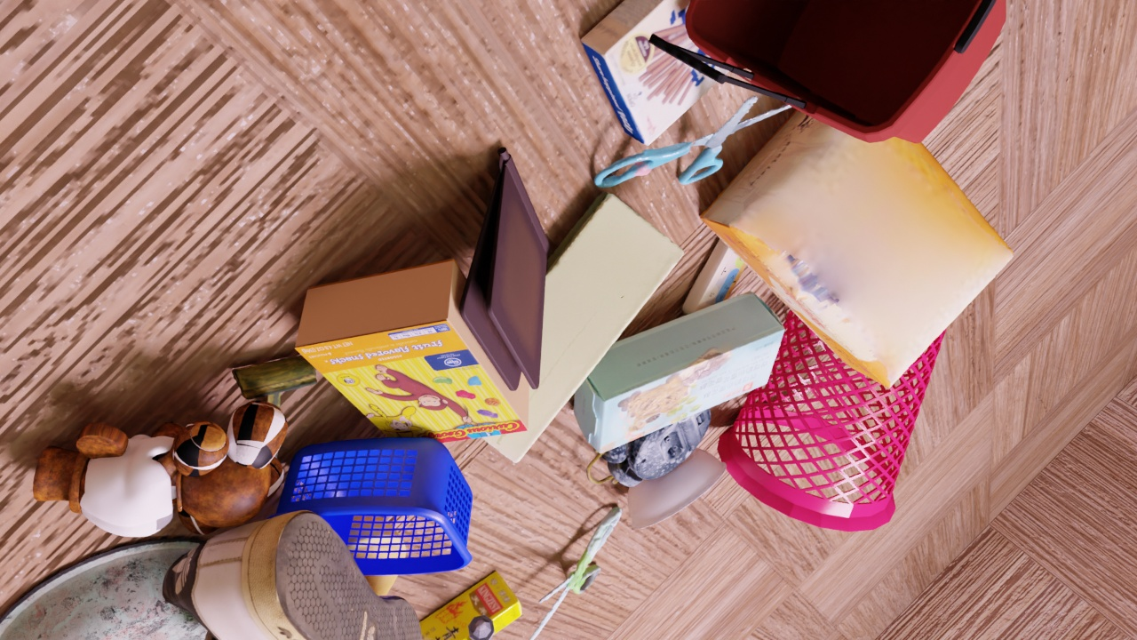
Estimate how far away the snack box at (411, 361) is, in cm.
48.3
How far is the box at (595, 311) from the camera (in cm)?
56.4
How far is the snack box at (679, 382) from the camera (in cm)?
67.2
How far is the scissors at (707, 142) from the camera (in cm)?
53.8
